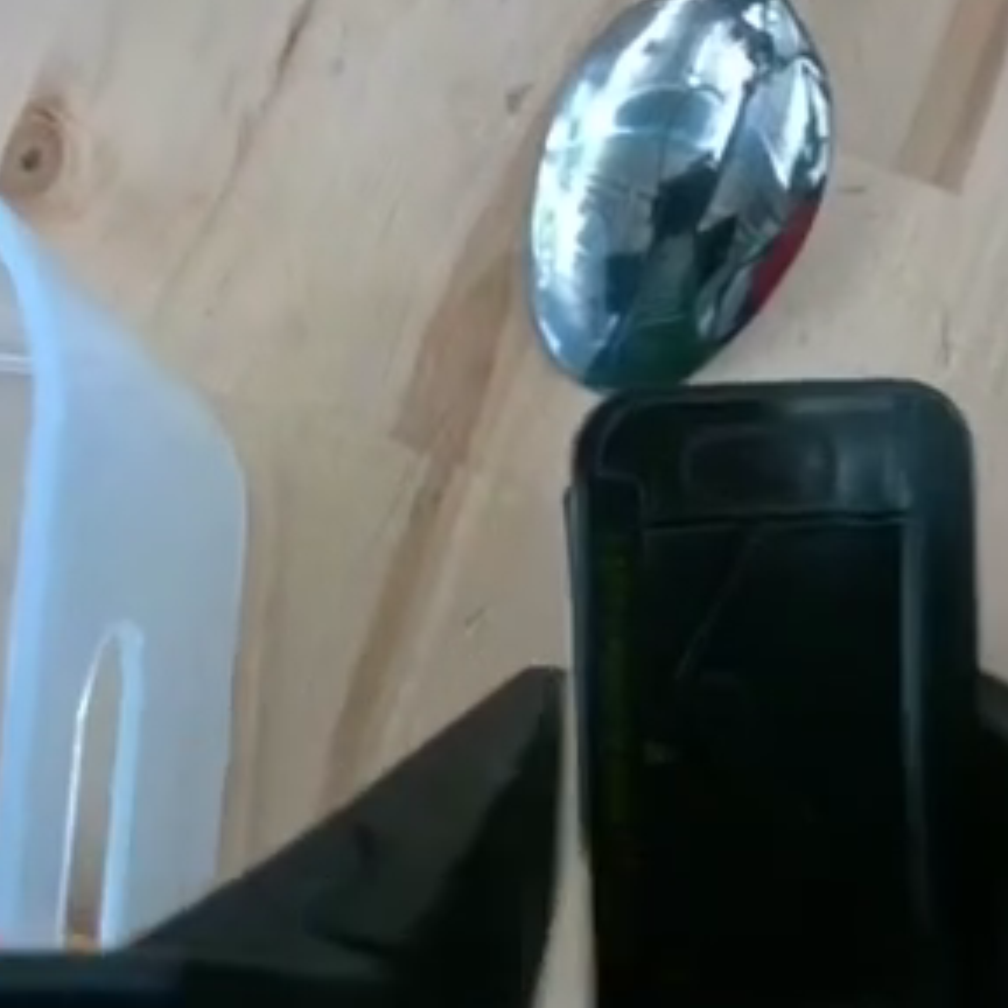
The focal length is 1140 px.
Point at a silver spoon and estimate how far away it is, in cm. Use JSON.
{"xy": [684, 152], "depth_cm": 15.8}
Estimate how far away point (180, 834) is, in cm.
15.5
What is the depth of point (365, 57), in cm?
16.4
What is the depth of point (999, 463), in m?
0.169
